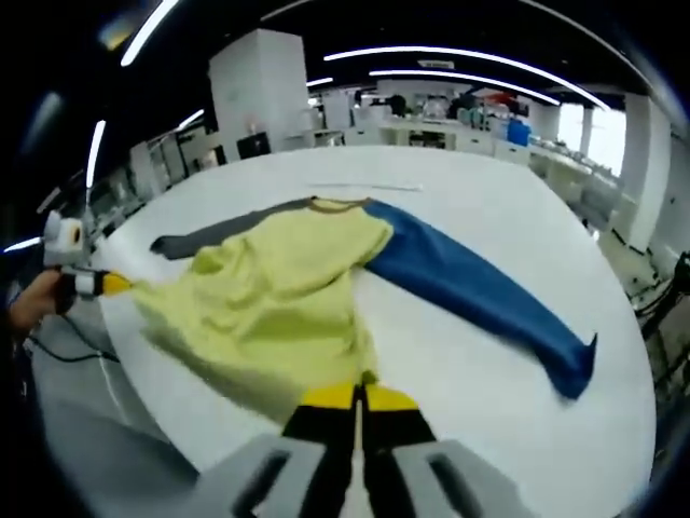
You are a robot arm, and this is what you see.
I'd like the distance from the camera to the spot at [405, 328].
8.2 in.
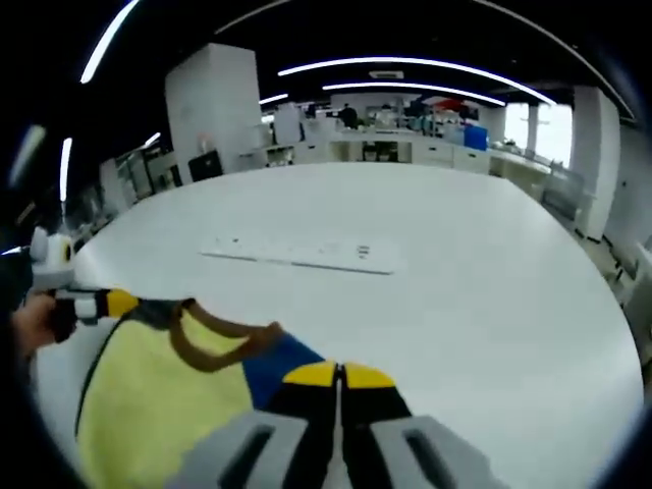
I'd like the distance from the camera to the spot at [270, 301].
8.2 in.
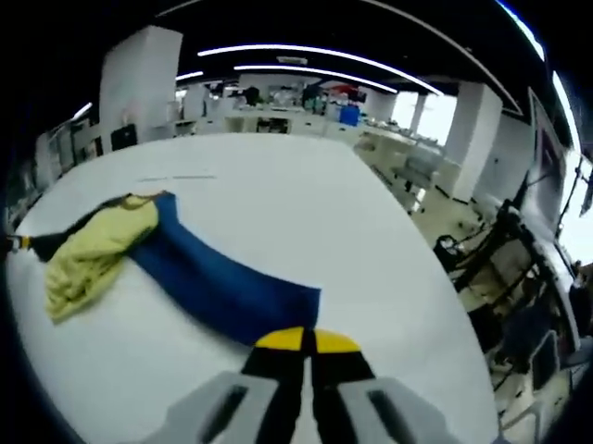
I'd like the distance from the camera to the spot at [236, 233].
10.7 in.
